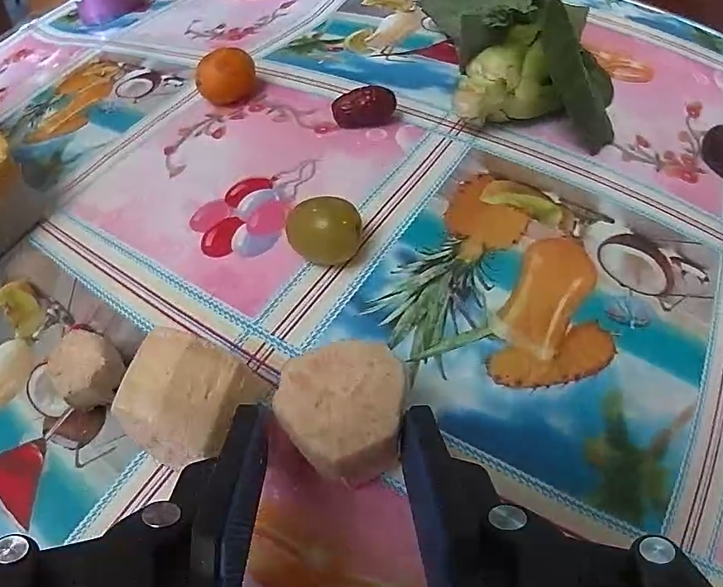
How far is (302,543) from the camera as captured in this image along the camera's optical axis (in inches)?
4.79

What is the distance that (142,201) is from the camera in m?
0.204

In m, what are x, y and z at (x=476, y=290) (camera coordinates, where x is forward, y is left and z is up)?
(0.170, -0.039, 0.001)

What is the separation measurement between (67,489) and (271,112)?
7.66 inches

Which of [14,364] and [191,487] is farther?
[14,364]

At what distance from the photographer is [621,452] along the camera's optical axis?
0.132 metres

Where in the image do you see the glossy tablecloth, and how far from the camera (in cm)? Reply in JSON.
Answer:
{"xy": [622, 465], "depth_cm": 13.0}

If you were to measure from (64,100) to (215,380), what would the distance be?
10.55 inches

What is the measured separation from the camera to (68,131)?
0.248 m

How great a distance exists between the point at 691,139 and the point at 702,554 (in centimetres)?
20.8

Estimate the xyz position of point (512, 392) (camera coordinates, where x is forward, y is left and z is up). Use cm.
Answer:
(14.7, -4.6, -3.0)

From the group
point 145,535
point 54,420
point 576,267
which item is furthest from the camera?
point 576,267

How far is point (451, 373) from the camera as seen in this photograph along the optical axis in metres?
0.151

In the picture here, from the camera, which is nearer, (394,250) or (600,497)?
(600,497)

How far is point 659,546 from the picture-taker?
66 mm

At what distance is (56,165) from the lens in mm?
228

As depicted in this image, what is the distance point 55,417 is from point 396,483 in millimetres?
112

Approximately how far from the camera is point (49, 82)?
0.977 ft
